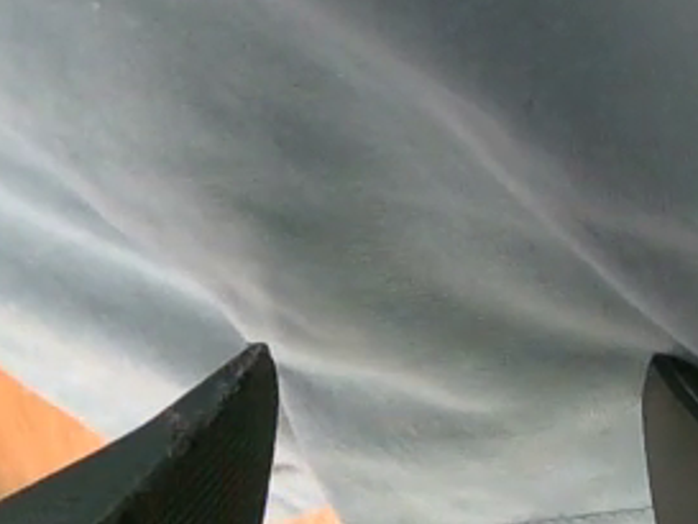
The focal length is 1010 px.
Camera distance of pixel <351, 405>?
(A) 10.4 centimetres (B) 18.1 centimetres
(B)
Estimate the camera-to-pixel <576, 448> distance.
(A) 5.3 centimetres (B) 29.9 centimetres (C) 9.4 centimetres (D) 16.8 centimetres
(D)
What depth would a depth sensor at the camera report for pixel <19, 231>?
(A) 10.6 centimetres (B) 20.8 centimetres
(B)
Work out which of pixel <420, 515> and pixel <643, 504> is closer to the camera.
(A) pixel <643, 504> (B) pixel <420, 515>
(A)
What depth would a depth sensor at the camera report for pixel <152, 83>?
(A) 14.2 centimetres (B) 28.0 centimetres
(A)
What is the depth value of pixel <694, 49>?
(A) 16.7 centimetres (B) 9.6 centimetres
(B)
